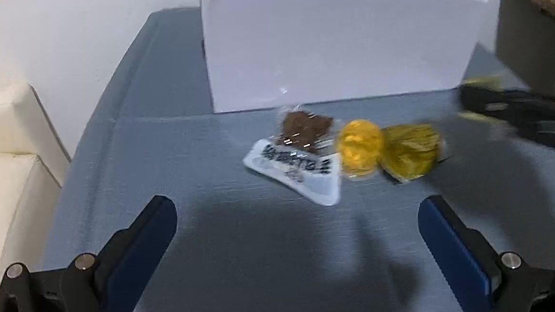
If a lidar swept both from the same distance, which of the yellow jelly or the white box at (334, 50) would it hit with more beams?
Answer:
the white box
Looking at a see-through print of this image from the printed side, is the yellow-green pack to the right or left of the packet at (300, 160)?
Answer:
right
From the camera's view, which of the two is not the leftmost: the yellow-green pack or the packet at (300, 160)?
Answer:
the yellow-green pack
Would a negative result for the width of the yellow jelly minus the width of the white box at (334, 50) indicate a calculation mistake?
Answer:
no
